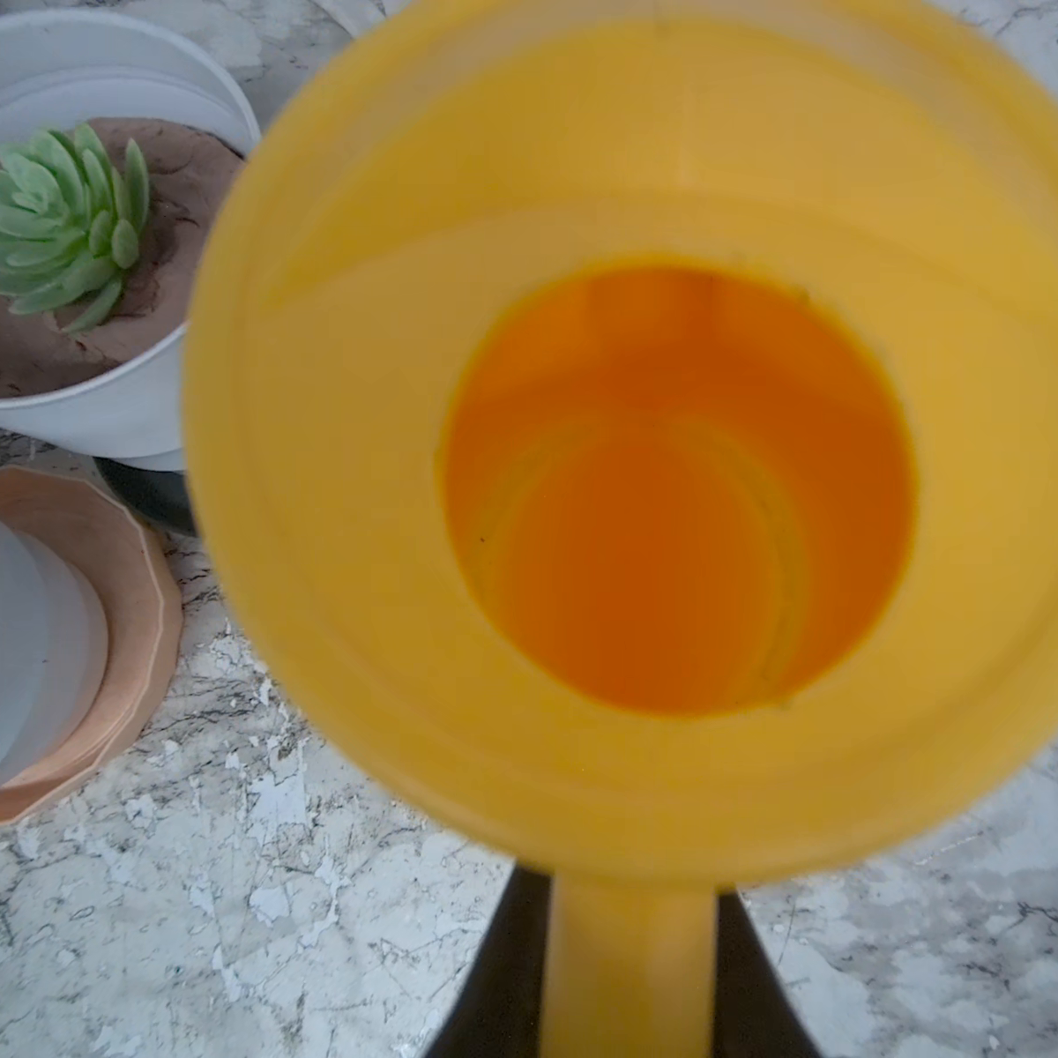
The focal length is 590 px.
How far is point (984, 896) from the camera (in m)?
0.257
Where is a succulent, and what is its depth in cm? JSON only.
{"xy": [53, 233], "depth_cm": 17.8}
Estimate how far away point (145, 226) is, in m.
0.195
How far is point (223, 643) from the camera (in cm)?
26.0
